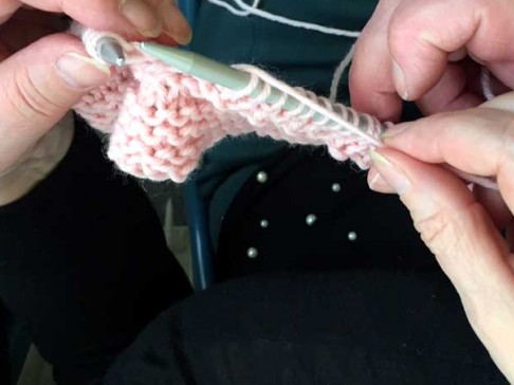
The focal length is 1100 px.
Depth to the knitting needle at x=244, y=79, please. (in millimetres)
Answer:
Approx. 341 mm.
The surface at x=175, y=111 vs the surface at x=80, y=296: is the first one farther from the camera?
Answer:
Nope.
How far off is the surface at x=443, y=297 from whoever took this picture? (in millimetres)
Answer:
Approx. 393 mm.
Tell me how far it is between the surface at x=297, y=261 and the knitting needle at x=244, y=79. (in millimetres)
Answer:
Approx. 145 mm.
